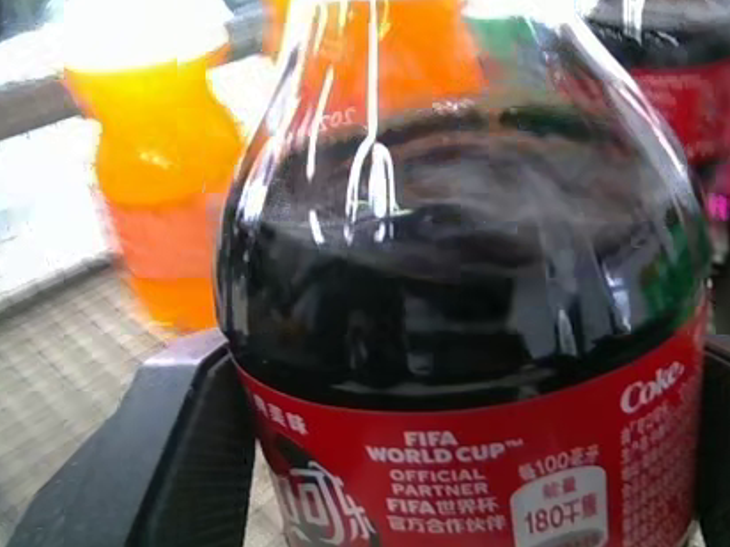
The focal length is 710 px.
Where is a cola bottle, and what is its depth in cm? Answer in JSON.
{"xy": [481, 526], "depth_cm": 6.9}
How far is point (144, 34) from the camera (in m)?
0.23
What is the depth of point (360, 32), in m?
0.07
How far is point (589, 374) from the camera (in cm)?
6.5
